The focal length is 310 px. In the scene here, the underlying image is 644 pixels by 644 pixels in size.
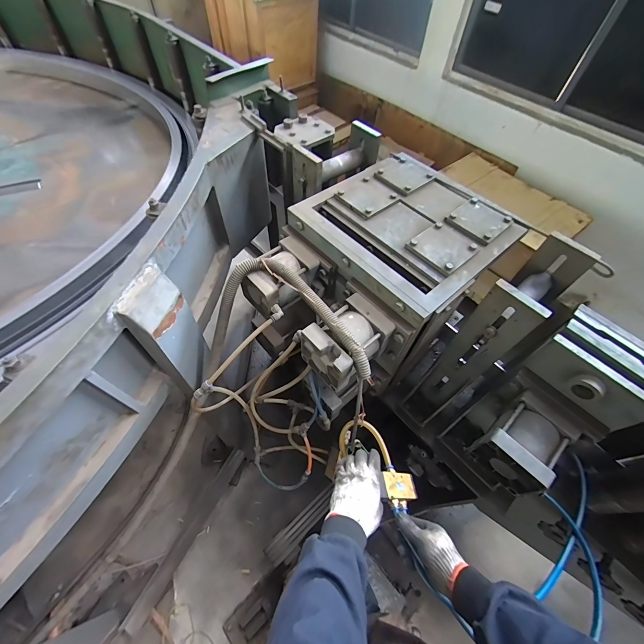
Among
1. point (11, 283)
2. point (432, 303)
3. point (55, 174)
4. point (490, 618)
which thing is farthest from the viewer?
point (55, 174)

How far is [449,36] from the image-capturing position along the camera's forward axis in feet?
4.152

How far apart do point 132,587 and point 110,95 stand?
229.7cm

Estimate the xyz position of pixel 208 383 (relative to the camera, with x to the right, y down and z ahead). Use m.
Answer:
(-0.287, 0.154, 0.772)

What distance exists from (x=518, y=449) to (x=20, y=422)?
35.95 inches

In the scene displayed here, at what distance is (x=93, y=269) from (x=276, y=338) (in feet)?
2.318

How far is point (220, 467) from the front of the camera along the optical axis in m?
1.472

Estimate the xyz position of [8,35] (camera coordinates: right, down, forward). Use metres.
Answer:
(-1.710, -1.563, 1.669)

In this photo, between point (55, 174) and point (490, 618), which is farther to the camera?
point (55, 174)

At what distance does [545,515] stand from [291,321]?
38.07 inches

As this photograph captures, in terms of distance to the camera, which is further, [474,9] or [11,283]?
[474,9]

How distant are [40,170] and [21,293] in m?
0.698

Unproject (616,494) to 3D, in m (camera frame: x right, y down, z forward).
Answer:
(0.659, 0.385, 0.683)

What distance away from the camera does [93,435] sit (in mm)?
718

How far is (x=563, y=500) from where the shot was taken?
0.822 m

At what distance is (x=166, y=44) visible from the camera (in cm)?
128.8

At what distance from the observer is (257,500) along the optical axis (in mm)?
1412

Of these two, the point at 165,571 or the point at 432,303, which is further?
the point at 165,571

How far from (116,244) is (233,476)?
111.6cm

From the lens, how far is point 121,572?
1.270 metres

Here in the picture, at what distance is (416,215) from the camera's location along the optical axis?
82.2 cm

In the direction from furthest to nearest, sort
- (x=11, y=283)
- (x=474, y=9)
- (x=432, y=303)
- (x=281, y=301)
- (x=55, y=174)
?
(x=55, y=174) → (x=474, y=9) → (x=11, y=283) → (x=281, y=301) → (x=432, y=303)

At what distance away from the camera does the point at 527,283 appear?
76.6 cm
